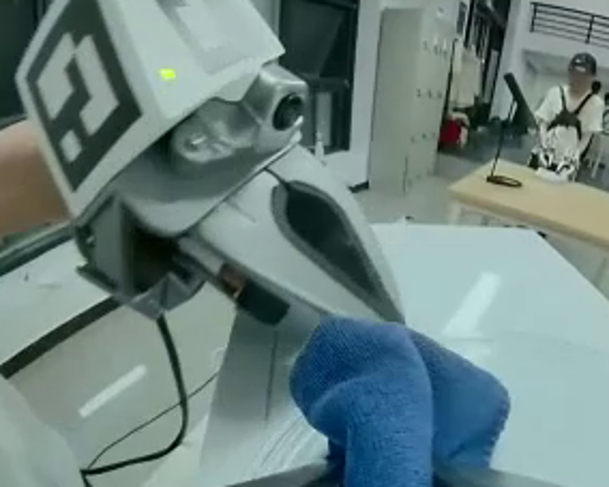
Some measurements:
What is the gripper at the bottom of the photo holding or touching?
A blue knitted cloth item
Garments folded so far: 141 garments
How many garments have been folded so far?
141 garments
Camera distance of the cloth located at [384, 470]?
6.3 centimetres from the camera.
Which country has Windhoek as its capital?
Namibia
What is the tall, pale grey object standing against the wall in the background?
A set of lockers
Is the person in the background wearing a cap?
Yes, the person in the background is wearing a dark cap.
